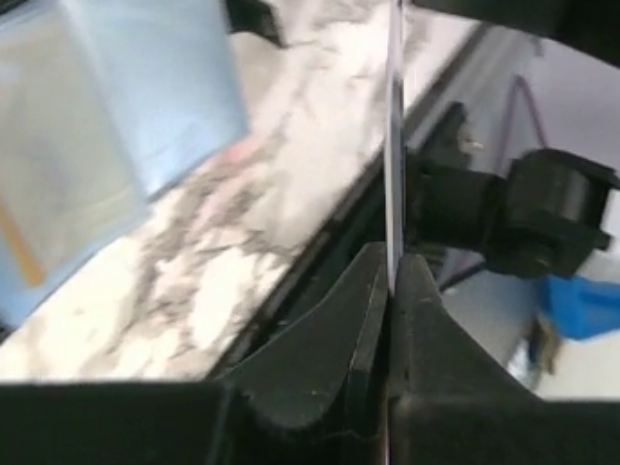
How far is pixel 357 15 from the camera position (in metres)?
0.444

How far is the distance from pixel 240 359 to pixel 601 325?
63.1 centimetres

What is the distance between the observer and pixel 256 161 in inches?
15.27

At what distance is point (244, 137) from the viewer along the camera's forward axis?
37.5 cm

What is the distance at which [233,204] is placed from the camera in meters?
0.379

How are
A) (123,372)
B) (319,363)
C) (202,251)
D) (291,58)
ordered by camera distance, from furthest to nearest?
(291,58) → (202,251) → (123,372) → (319,363)

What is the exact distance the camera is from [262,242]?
1.335ft

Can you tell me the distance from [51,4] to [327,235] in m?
0.242

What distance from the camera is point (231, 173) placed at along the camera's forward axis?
373 mm

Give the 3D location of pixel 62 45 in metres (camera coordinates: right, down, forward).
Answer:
(-0.088, -0.067, 0.264)

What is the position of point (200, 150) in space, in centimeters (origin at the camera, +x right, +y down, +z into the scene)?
(-4.9, -3.8, 33.4)

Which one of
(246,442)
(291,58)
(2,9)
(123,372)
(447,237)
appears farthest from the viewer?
(447,237)

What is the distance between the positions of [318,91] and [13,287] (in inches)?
8.45

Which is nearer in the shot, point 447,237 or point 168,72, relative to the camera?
point 168,72

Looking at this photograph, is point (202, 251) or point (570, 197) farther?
point (570, 197)

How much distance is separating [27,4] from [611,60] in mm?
203

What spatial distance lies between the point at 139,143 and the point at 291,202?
133 mm

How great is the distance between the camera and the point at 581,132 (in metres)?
0.783

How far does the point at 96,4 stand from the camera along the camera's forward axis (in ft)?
0.908

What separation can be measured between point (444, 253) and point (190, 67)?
0.333 m

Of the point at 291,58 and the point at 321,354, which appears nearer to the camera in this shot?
the point at 321,354

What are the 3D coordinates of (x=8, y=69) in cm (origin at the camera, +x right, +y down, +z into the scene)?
(-10.0, -5.5, 24.9)

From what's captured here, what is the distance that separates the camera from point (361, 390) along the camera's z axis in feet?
0.264
